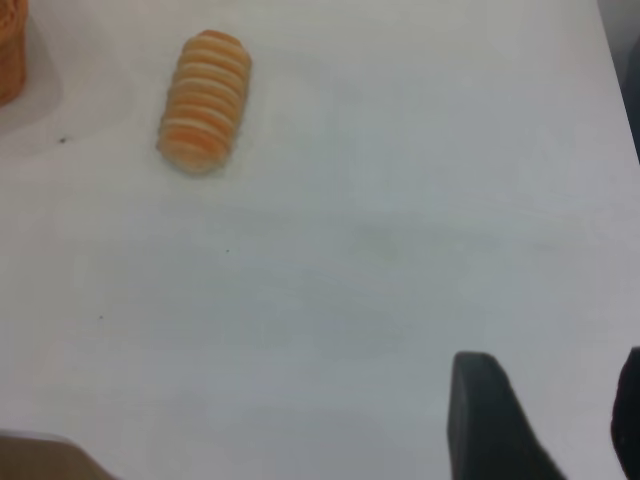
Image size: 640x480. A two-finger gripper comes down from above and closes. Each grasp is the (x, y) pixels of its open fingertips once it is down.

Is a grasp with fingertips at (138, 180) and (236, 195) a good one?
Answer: No

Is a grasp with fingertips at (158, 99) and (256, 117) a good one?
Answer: Yes

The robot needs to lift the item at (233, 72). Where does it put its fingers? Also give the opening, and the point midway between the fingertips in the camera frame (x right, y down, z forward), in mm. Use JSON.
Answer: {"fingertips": [[160, 99], [255, 113]], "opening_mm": 85, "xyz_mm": [-96, -124, 545]}

